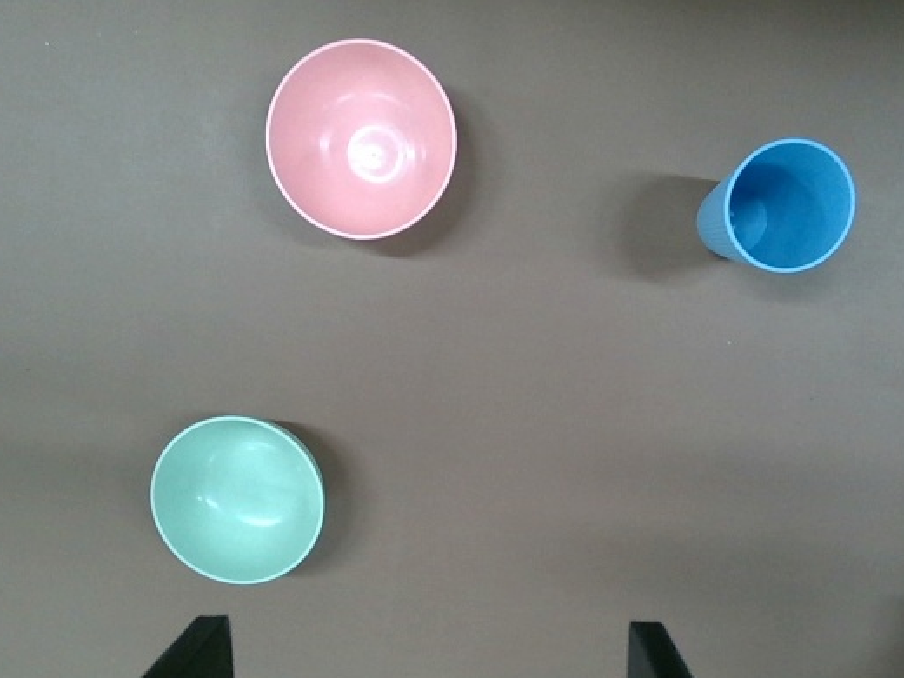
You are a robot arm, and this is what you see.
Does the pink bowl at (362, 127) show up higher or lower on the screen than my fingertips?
Higher.
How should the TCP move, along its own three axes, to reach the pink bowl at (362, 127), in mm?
left by 76, up by 218 and forward by 374
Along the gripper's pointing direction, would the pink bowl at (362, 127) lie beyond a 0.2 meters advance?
Yes.
